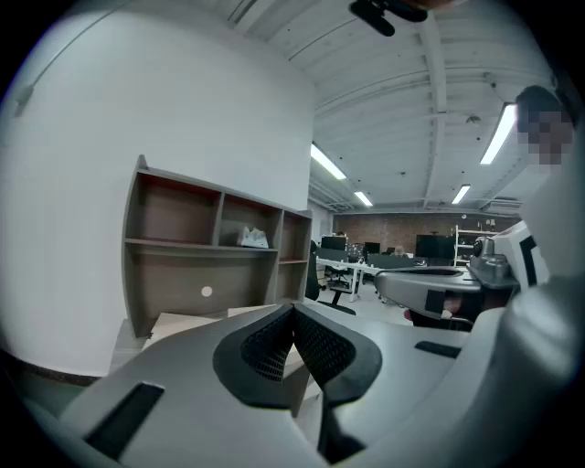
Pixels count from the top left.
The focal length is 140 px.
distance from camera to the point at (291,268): 93.6 centimetres.
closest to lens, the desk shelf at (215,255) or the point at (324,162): The desk shelf at (215,255).
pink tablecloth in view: False.
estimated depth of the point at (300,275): 89.0 centimetres.
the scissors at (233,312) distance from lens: Scissors not visible.
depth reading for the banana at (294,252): Not in this picture.
